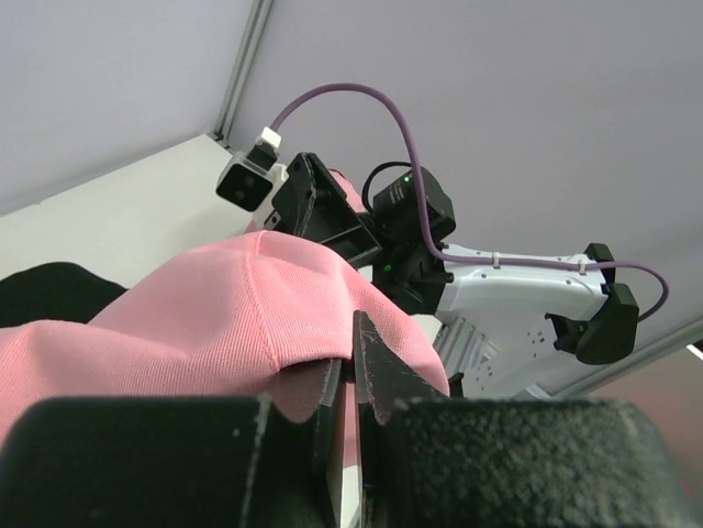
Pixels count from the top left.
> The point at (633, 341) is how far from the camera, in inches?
18.8 in
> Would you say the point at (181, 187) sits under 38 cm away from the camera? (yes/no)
no
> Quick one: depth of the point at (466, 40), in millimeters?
712 mm
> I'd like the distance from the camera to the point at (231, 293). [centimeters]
11.8 cm
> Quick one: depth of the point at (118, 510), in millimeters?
30 mm
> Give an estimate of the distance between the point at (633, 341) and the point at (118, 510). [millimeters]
571 mm
